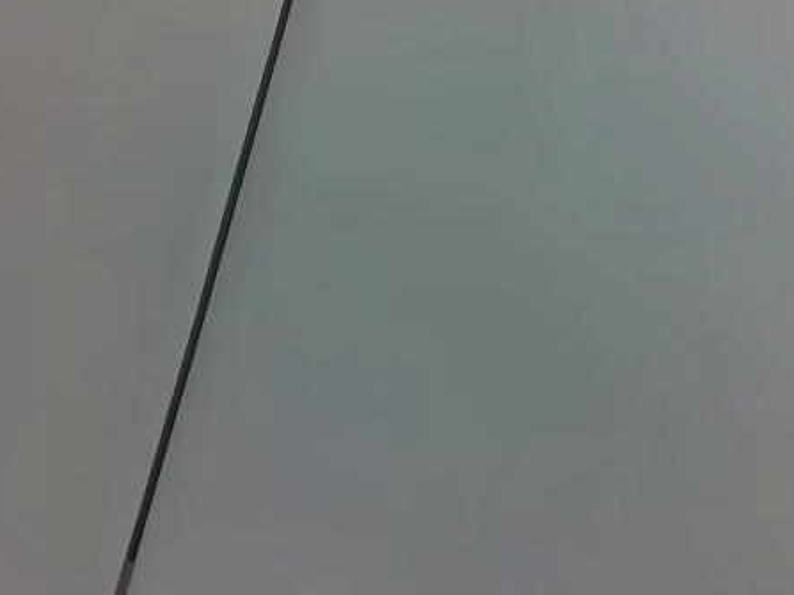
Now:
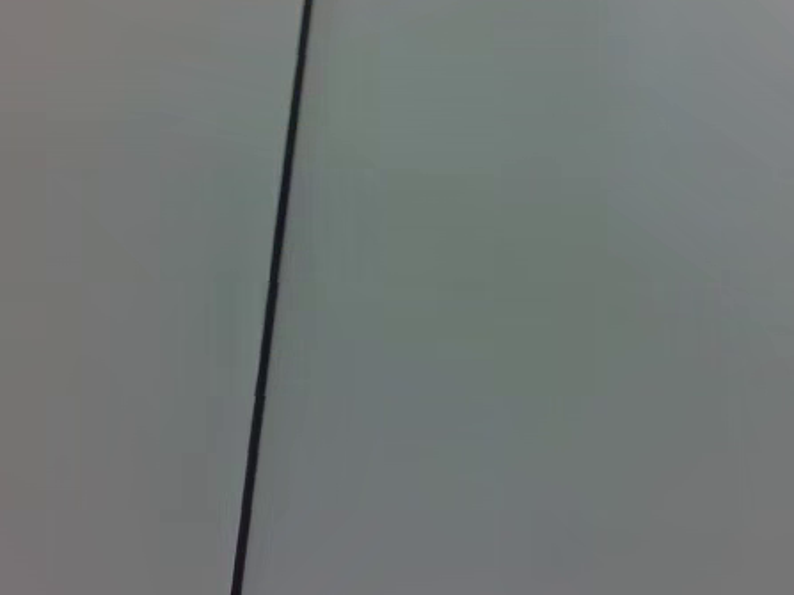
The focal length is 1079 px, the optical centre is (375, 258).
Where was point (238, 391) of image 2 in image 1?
[173, 334]
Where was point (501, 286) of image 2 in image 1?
[413, 277]
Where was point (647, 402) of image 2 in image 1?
[522, 392]
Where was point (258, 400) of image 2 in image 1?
[189, 344]
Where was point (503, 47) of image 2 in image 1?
[447, 73]
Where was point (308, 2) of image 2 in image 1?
[284, 12]
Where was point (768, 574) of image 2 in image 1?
[603, 552]
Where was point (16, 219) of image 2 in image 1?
[4, 159]
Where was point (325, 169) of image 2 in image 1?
[277, 156]
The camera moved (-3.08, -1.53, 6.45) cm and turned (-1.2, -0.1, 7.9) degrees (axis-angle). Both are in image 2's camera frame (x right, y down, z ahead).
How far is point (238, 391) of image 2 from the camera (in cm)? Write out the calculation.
Same point in image 1: (173, 334)
Lens distortion: small
Without the rotation = (173, 334) rotated by (1.2, 0.1, -7.9) degrees = (186, 338)
Parallax in y = 338 - 391 = -53 px
Pixels from centre = 338 - 258 = 80 px
Depth = (focal length * move down - pixels from centre * move ahead) / parallax = (1079 * (-1.53) - 80 * 6.45) / (-53) = (-1650.87 - 516) / (-53) = -2166.87 / (-53) = 40.9 cm
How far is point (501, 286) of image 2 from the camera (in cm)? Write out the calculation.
Same point in image 1: (413, 277)
Lens distortion: small
Without the rotation = (413, 277) rotated by (1.2, 0.1, -7.9) degrees = (416, 249)
Parallax in x = 416 - 501 = -85 px
Pixels from centre = 416 - 375 = 41 px
Depth = (focal length * move right - pixels from centre * move ahead) / parallax = (1079 * (-3.08) - 41 * 6.45) / (-85) = (-3323.32 - 264.45) / (-85) = -3587.77 / (-85) = 42.2 cm
